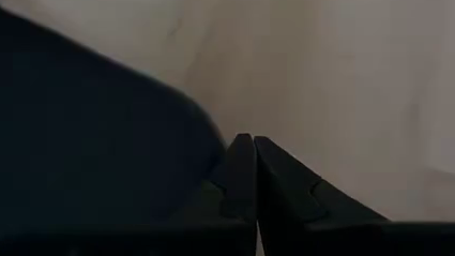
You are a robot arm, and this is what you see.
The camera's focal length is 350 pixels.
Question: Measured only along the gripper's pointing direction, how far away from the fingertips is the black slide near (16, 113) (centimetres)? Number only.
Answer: 4.2

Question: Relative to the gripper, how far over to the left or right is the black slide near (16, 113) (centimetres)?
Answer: left 10.0

